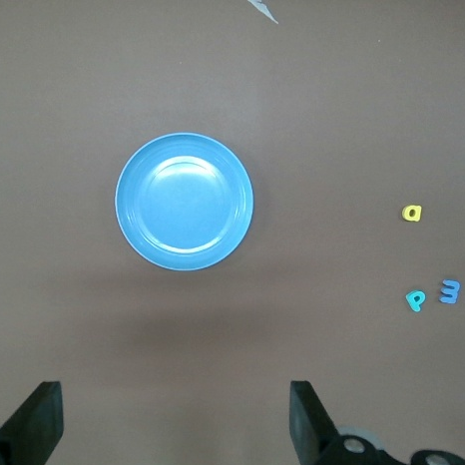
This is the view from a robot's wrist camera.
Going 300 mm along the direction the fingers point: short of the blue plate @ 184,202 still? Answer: Yes
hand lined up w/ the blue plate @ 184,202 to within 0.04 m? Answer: No
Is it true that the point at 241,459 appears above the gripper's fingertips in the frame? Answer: No
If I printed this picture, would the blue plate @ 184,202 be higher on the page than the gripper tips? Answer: Yes
